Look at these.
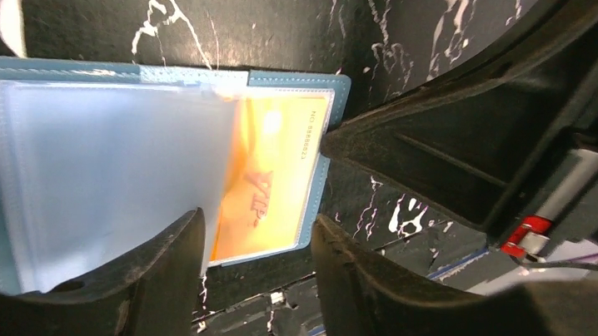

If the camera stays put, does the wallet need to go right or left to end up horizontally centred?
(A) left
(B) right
B

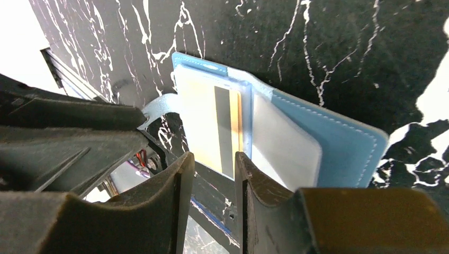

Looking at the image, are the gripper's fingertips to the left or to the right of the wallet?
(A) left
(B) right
A

